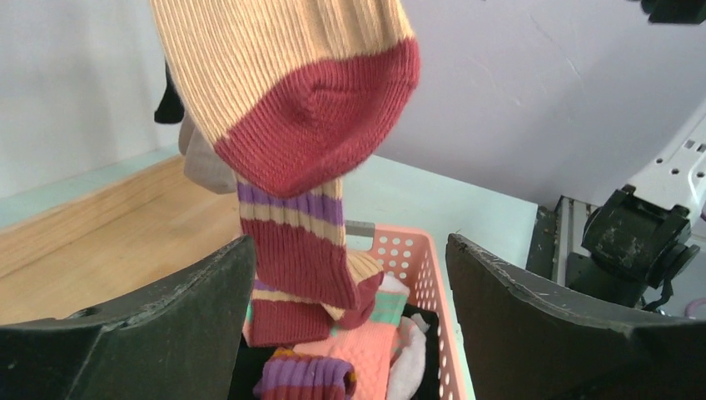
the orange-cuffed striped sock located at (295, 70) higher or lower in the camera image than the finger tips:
higher
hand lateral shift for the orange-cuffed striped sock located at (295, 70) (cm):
left: 1.7
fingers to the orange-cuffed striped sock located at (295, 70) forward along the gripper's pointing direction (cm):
1.9
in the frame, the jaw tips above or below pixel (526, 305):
above
